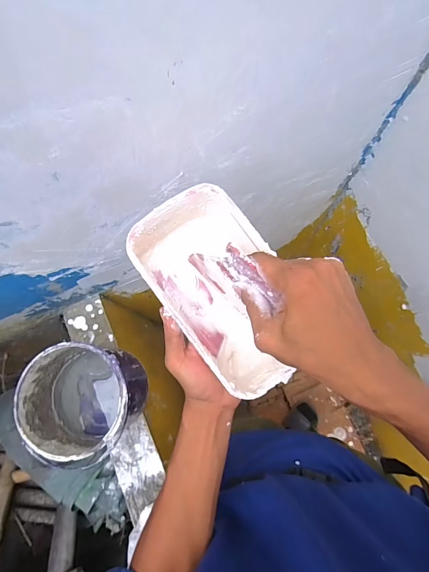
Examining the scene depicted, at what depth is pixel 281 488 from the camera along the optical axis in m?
0.40

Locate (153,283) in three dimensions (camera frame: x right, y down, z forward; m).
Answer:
(-0.055, -0.003, 0.302)

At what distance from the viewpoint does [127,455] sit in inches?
28.27

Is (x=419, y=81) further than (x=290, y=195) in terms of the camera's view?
No

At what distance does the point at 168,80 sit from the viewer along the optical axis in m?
0.32

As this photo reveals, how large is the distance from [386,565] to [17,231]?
0.52m

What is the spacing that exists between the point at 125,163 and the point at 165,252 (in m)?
0.12

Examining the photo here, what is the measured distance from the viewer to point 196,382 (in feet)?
1.15

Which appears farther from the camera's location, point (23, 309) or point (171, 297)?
point (23, 309)

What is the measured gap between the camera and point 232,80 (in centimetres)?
35.0

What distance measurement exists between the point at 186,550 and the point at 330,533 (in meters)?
0.14

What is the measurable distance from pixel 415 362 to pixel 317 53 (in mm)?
756

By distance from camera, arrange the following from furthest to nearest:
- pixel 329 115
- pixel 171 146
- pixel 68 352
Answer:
1. pixel 68 352
2. pixel 329 115
3. pixel 171 146

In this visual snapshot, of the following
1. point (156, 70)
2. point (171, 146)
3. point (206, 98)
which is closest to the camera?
point (156, 70)

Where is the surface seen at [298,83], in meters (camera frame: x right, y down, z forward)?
(0.099, -0.238, 0.399)

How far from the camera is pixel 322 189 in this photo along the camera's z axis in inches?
30.48

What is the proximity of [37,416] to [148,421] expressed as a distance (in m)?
0.23

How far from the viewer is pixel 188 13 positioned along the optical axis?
10.61 inches

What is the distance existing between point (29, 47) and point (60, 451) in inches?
22.43

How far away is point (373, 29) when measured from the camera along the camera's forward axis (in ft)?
1.19

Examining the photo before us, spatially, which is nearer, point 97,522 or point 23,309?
point 23,309

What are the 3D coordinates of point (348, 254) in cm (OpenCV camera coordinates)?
(36.8, -8.7, 93.5)

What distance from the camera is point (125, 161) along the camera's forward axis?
40.1 cm
